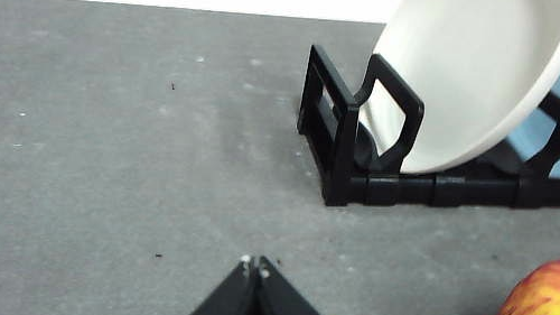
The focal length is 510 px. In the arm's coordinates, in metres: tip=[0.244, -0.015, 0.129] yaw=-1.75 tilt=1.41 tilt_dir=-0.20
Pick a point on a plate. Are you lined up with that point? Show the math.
Plate: at (488, 37)
Going straight down, the gripper lands: below the image
Offset right in the image ≈ 0.173 m
Offset up in the image ≈ 0.283 m
Image right, in the arm's axes = (cos(yaw), sin(yaw)) = (cos(-1.75), sin(-1.75)) = (-0.178, -0.984)
Image up, in the arm's axes = (-sin(yaw), cos(yaw)) = (0.984, -0.178)
Move = offset right * image right + offset up * image up = 0.173 * (-0.178, -0.984) + 0.283 * (0.984, -0.178) = (0.248, -0.221) m
Target = tip + move = (0.244, -0.015) + (0.248, -0.221) = (0.492, -0.236) m
Distance to move = sqrt(0.248^2 + (-0.221)^2) = 0.332 m
Lined up (within 0.02 m)? 0.332 >= 0.02, so no
